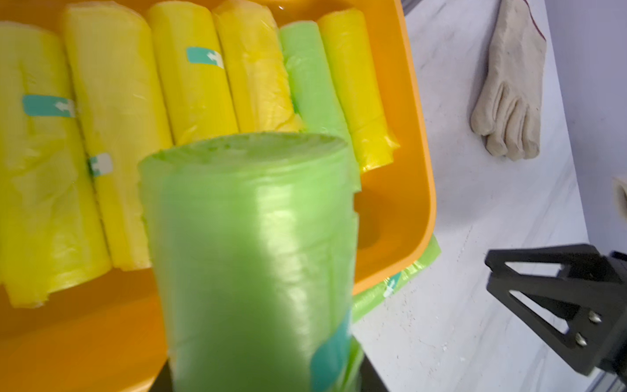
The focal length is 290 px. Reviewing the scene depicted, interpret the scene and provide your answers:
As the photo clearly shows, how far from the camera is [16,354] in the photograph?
0.153 m

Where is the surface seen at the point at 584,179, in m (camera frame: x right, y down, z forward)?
(0.483, -0.030, 0.584)

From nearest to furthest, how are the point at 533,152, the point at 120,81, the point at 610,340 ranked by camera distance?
the point at 120,81, the point at 610,340, the point at 533,152

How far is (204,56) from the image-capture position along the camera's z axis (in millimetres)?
178

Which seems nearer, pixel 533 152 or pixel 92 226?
pixel 92 226

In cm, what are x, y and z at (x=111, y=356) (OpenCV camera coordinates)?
(-11.1, 8.2, 15.4)

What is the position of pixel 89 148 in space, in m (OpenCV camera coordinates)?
(-0.122, -0.024, 0.147)

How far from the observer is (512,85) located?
441mm

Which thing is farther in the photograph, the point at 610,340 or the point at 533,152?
the point at 533,152

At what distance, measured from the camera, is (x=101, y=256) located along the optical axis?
0.490 feet

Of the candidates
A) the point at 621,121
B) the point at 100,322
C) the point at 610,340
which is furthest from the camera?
the point at 621,121

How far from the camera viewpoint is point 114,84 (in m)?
0.149

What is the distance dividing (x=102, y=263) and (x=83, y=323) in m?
0.060

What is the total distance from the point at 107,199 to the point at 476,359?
43.9 centimetres

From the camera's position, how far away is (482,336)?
406 mm

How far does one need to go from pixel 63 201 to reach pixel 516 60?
55.9 cm

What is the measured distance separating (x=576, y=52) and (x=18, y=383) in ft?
2.631

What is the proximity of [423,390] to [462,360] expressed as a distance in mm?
71

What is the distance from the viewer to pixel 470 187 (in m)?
0.409

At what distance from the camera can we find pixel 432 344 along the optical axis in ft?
1.166

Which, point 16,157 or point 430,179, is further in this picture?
point 430,179

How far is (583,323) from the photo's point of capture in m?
0.254

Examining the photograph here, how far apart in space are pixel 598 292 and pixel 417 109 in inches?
7.12
